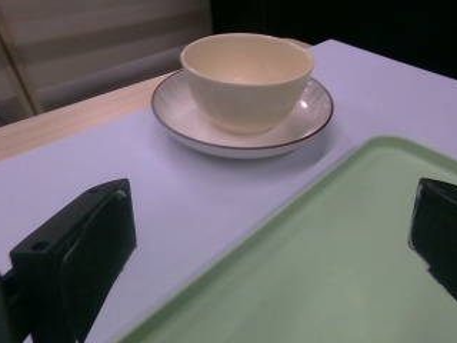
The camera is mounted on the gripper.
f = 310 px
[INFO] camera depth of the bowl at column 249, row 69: 34 cm
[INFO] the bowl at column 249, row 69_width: 10 cm
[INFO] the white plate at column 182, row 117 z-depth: 32 cm
